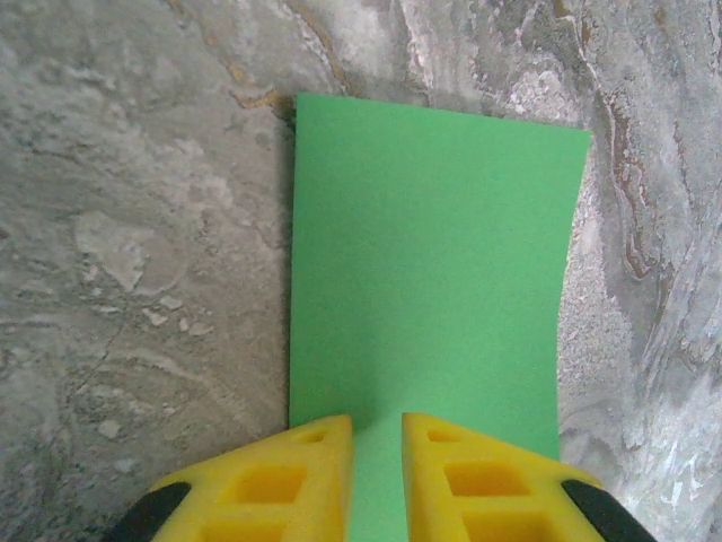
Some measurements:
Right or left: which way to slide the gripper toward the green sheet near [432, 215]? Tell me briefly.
Aligning the TCP with the green sheet near [432, 215] requires a shift to the right.
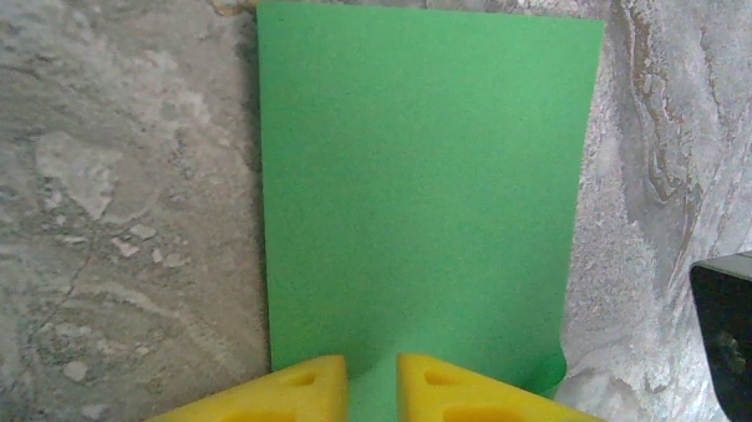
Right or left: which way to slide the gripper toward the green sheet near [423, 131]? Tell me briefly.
Aligning the TCP with the green sheet near [423, 131] requires a shift to the right.
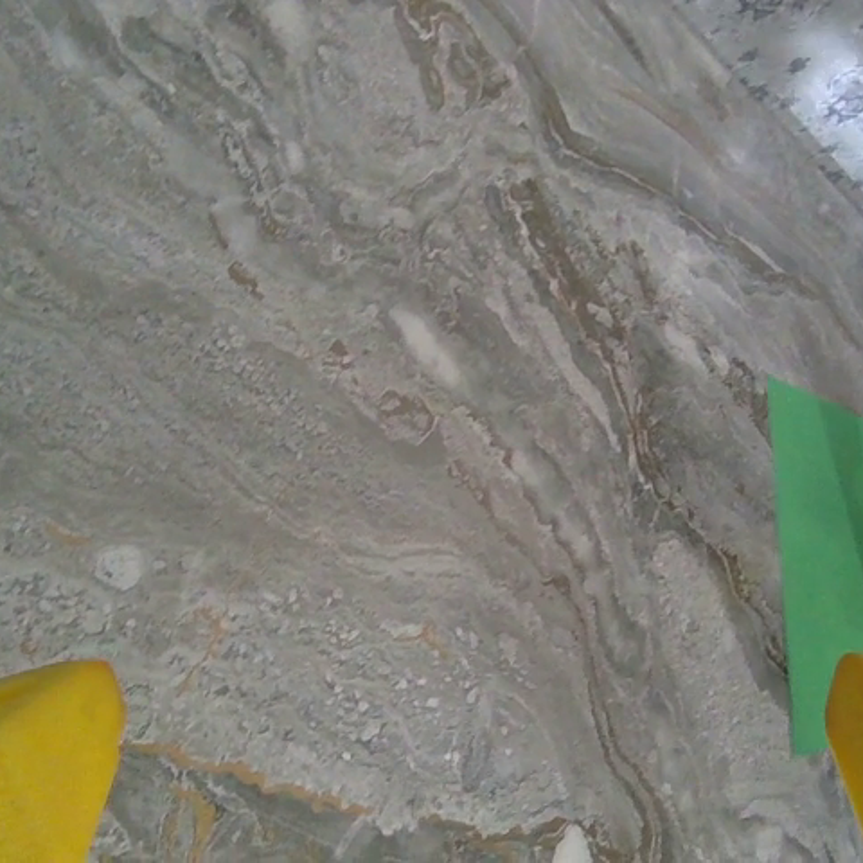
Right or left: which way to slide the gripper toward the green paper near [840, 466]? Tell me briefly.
Aligning the TCP with the green paper near [840, 466] requires a shift to the right.
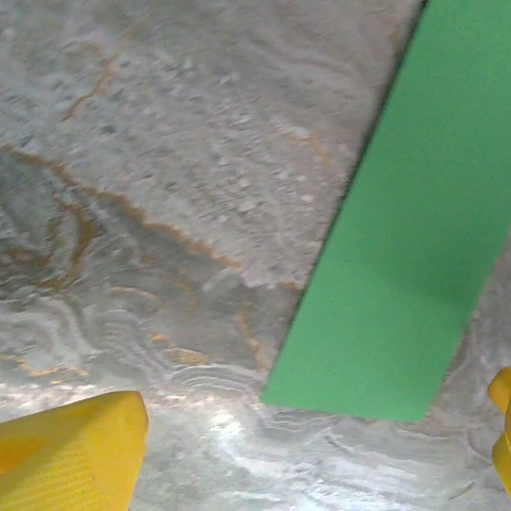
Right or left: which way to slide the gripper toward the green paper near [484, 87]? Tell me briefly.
Aligning the TCP with the green paper near [484, 87] requires a shift to the right.
